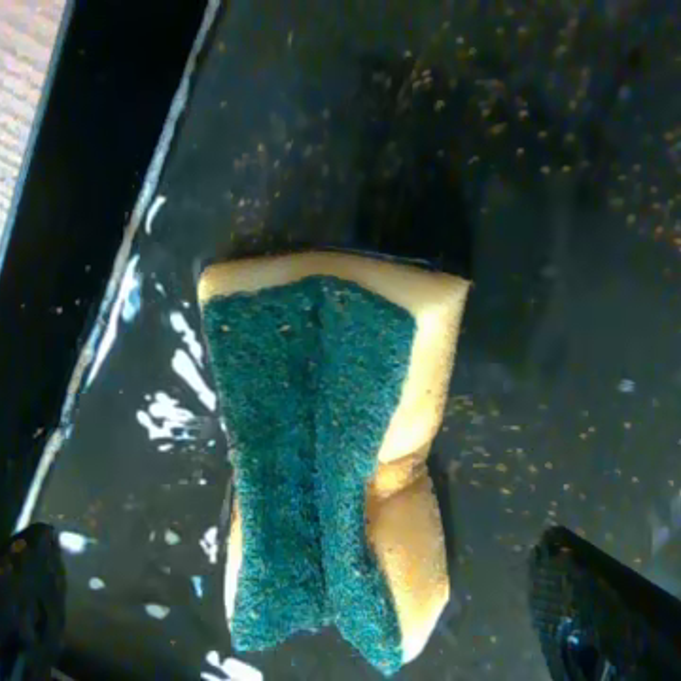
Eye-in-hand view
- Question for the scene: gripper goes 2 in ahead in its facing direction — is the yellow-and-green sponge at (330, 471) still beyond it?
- No
